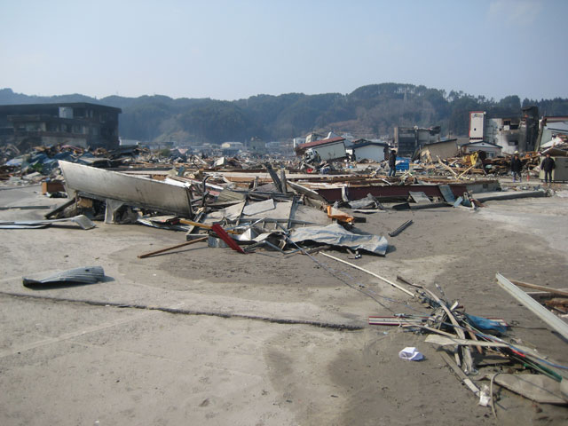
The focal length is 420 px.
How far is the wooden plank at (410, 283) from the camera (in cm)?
586.7
